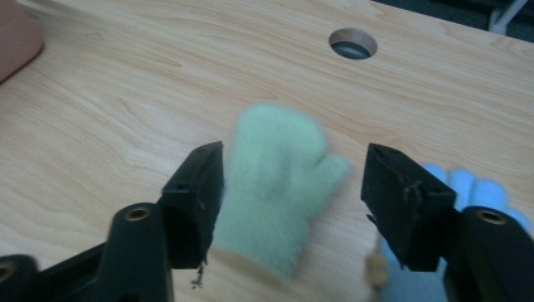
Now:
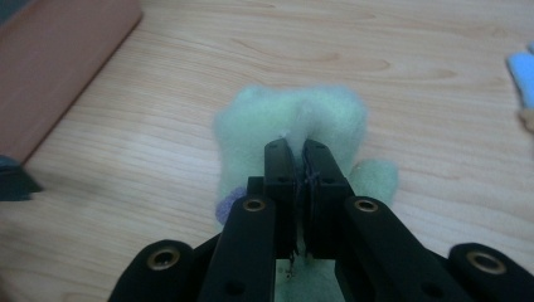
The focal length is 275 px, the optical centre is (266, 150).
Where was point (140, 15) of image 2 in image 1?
[39, 50]
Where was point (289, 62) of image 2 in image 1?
[163, 139]
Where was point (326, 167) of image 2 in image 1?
on the gripper
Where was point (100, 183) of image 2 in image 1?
out of view
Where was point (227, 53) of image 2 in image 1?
[105, 116]
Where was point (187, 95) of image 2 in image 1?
[40, 160]
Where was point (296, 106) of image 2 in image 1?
moved
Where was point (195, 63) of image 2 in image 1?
[68, 122]
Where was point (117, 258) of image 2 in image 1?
out of view
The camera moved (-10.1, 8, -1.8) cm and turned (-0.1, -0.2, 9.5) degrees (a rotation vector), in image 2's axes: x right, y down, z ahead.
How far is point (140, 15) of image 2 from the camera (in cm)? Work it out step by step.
In image 1: (39, 50)
Lens distortion: small
With the camera's turn undone = (39, 50) rotated by (0.1, 0.2, -9.5) degrees = (27, 88)
Shift in x = 27 − 140 = -113 px
Pixels from centre = 27 − 266 = -239 px
Depth = (focal length × move right − pixels from centre × move ahead) / shift = (275 × (-10.1) − (-239) × (-1.8)) / (-113) = (-2777.5 − 430.2) / (-113) = -3207.7 / (-113) = 28.4 cm
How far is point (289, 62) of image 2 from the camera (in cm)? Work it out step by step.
In image 1: (163, 139)
Lens distortion: small
With the camera's turn undone = (163, 139) rotated by (0.1, 0.2, -9.5) degrees = (164, 156)
Shift in x = 164 − 289 = -125 px
Pixels from centre = 164 − 266 = -102 px
Depth = (focal length × move right − pixels from centre × move ahead) / shift = (275 × (-10.1) − (-102) × (-1.8)) / (-125) = (-2777.5 − 183.6) / (-125) = -2961.1 / (-125) = 23.7 cm
